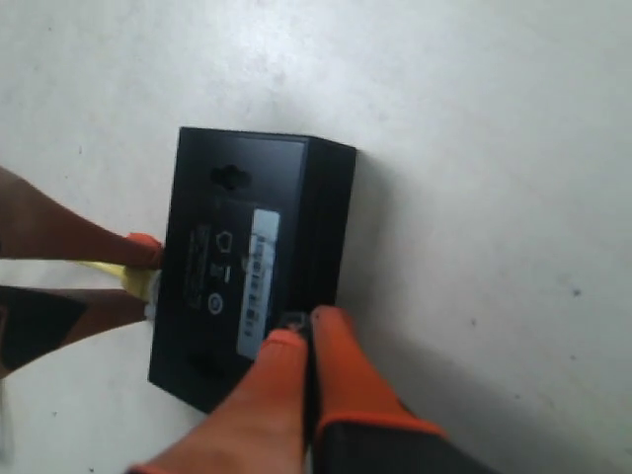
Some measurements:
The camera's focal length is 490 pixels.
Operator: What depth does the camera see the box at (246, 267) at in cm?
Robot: 13.1
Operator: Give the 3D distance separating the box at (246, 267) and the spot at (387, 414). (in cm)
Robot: 6.6
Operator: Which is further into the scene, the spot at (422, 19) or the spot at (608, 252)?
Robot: spot at (422, 19)
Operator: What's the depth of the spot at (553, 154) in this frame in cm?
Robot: 10.6
